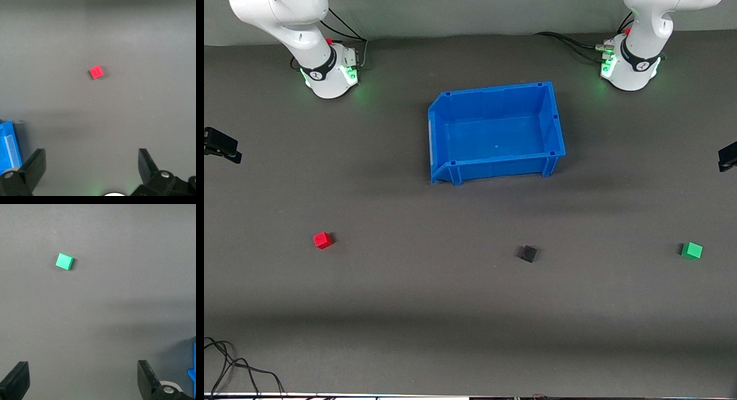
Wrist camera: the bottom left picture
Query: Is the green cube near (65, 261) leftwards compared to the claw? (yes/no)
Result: yes
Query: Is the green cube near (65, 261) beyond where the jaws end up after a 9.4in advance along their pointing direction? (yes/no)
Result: yes
